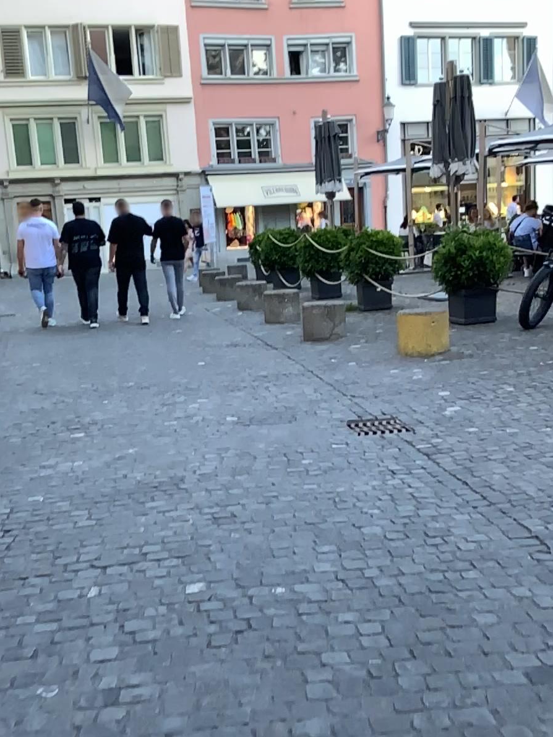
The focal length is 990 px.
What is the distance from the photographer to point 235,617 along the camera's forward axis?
3263 mm

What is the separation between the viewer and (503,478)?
4842 mm

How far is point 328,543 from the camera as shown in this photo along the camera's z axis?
4017 millimetres

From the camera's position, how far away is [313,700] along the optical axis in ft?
8.56

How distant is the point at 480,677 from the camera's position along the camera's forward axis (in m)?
2.70

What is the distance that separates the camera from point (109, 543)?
4.20 metres

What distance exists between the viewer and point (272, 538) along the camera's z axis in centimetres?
412

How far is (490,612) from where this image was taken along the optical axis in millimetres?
3183

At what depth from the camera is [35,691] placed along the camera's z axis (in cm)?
279
